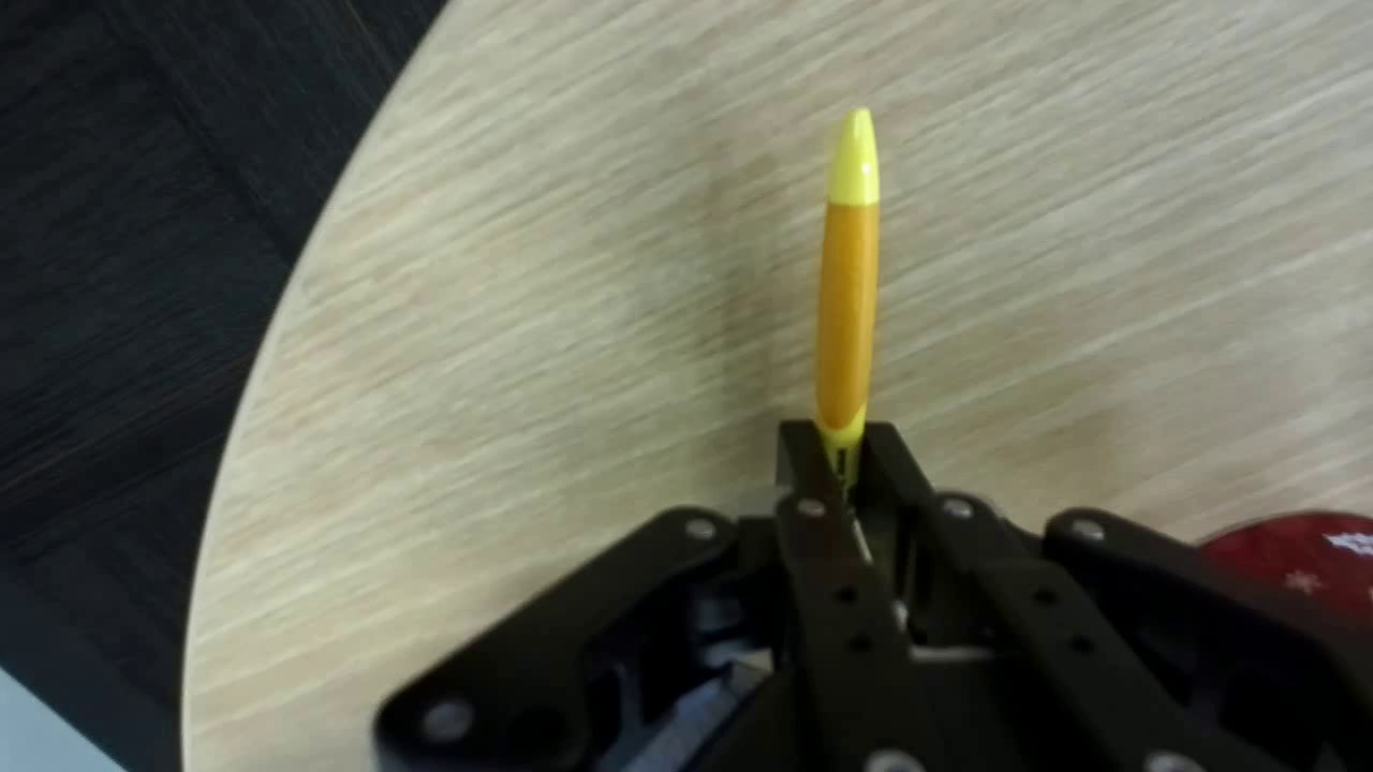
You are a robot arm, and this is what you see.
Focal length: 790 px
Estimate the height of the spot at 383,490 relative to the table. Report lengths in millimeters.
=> The spot at 383,490 is 0 mm above the table.
